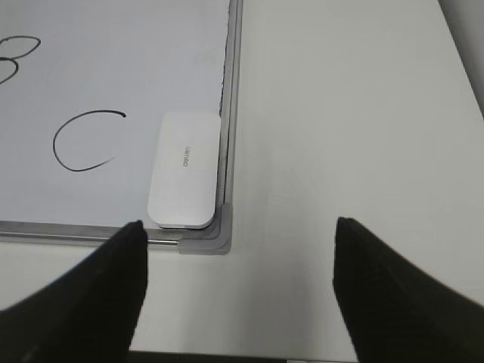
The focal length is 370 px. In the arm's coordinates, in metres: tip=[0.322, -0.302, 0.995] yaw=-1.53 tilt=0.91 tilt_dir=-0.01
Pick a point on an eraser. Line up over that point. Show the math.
Eraser: at (184, 169)
Spot straight below the gripper: (220, 317)
Offset right in the image ≈ -0.037 m
Offset up in the image ≈ 0.130 m
Image right, in the arm's axes = (cos(yaw), sin(yaw)) = (cos(-1.53), sin(-1.53)) = (0.041, -0.999)
Image up, in the arm's axes = (-sin(yaw), cos(yaw)) = (0.999, 0.041)
Move = offset right · image right + offset up · image up = -0.037 · (0.041, -0.999) + 0.130 · (0.999, 0.041) = (0.128, 0.042) m
New position = tip + move = (0.322, -0.302) + (0.128, 0.042) = (0.450, -0.260) m
Distance to move = √(0.128² + 0.042²) = 0.135 m
Lined up before the move (within 0.02 m)? 0.135 ≥ 0.02, so no
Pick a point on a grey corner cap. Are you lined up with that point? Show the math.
Grey corner cap: at (208, 243)
Spot straight below the gripper: (220, 317)
Offset right in the image ≈ -0.012 m
Offset up in the image ≈ 0.062 m
Image right, in the arm's axes = (cos(yaw), sin(yaw)) = (cos(-1.53), sin(-1.53)) = (0.041, -0.999)
Image up, in the arm's axes = (-sin(yaw), cos(yaw)) = (0.999, 0.041)
Move = offset right · image right + offset up · image up = -0.012 · (0.041, -0.999) + 0.062 · (0.999, 0.041) = (0.061, 0.015) m
New position = tip + move = (0.322, -0.302) + (0.061, 0.015) = (0.383, -0.287) m
Distance to move = √(0.061² + 0.015²) = 0.063 m
Lined up (within 0.02 m)? 0.063 ≥ 0.02, so no
